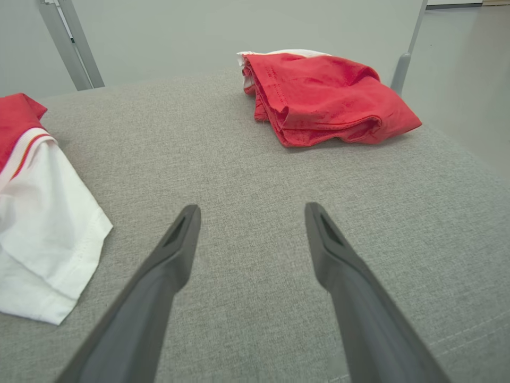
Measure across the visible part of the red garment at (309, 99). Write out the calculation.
Physical size ≈ 14.6 cm
Endpoints: (256, 100), (400, 98)
Apparent size = √((400 − 256)² + (100 − 98)²) = 144 px
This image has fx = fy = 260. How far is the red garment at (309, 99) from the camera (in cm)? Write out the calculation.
Distance from the camera = focal length × physical size / apparent size = 260 × 14.6 / 144 = 26.4 cm
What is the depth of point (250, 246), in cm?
18.5
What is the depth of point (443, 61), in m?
1.483
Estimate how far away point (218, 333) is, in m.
0.153
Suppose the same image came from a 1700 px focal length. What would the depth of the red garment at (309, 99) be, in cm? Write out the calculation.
Distance from the camera = focal length × physical size / apparent size = 1700 × 14.6 / 144 = 172.4 cm
